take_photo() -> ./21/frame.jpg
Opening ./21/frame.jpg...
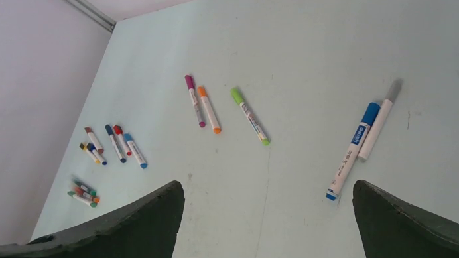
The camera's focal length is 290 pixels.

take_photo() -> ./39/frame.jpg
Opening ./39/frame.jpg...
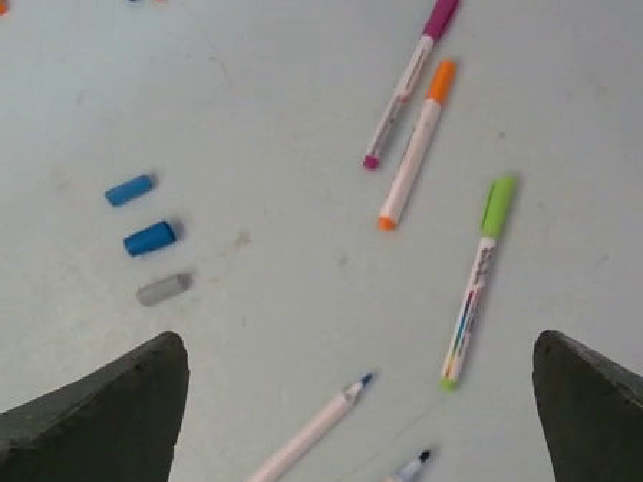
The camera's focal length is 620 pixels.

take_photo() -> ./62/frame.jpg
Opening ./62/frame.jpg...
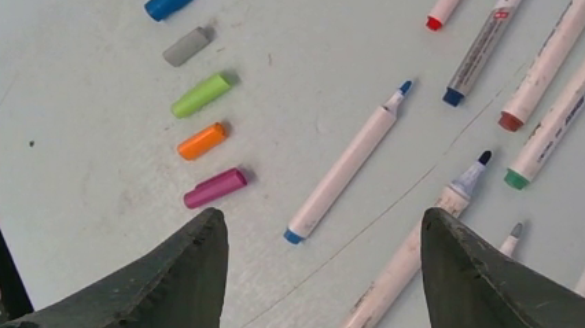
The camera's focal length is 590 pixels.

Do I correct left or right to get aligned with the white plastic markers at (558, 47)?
Right
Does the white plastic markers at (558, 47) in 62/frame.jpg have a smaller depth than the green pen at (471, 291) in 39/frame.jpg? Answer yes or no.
Yes
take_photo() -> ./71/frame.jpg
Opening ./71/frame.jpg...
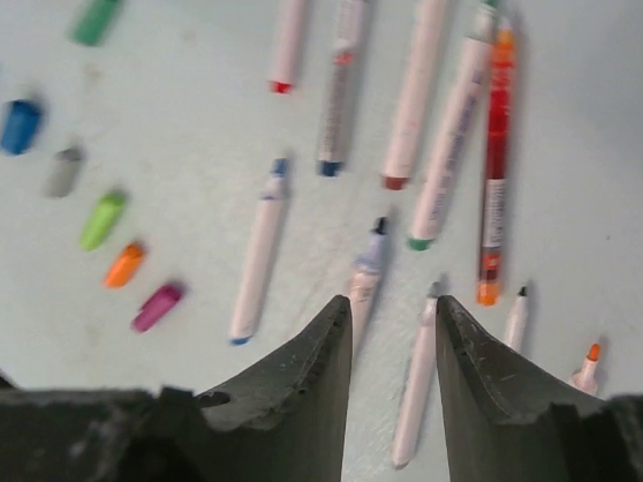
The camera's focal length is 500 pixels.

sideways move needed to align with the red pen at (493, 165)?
Right by 4.2 cm
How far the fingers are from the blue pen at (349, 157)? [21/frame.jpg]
25.5 cm
